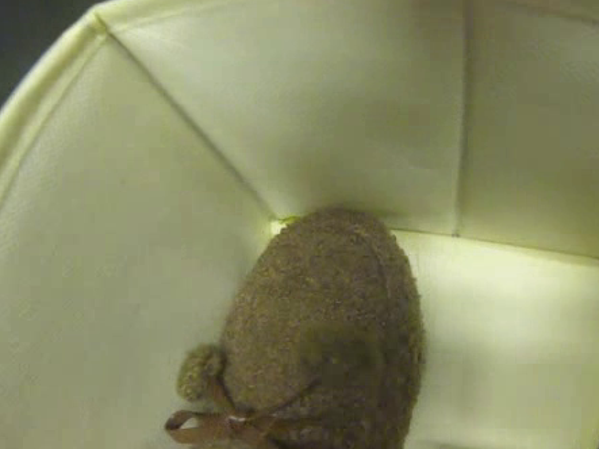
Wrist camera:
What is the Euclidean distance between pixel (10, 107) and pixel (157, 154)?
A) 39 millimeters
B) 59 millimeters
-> B)
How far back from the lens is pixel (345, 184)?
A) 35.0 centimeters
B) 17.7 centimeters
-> B)
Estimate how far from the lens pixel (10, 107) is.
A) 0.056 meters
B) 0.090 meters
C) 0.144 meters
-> B)
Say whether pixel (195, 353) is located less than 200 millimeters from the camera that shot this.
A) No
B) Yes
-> B)
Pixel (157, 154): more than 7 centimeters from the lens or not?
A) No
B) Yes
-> B)
